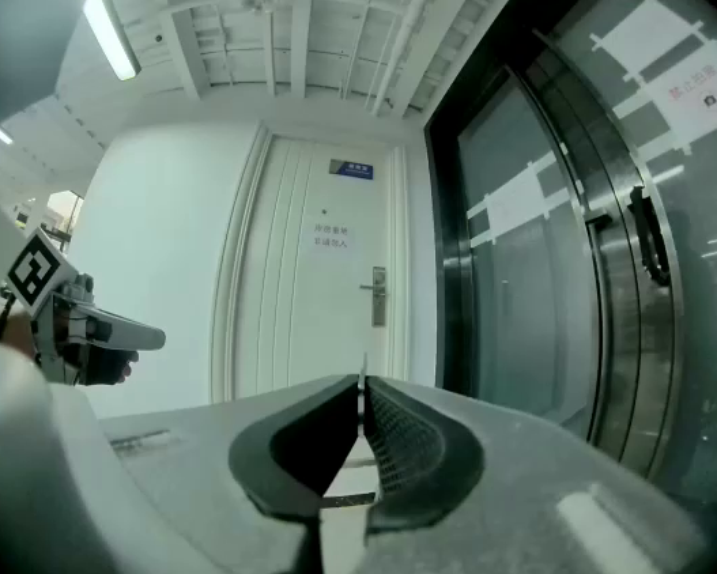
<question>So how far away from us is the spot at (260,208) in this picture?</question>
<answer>about 1.057 metres</answer>
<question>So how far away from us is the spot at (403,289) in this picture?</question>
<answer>about 1.114 metres</answer>
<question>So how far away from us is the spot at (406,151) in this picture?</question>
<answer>about 1.254 metres</answer>
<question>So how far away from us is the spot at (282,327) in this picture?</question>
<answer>about 1.024 metres</answer>
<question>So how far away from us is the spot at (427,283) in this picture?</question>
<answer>about 1.159 metres</answer>
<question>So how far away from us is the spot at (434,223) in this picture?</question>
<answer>about 1.206 metres</answer>
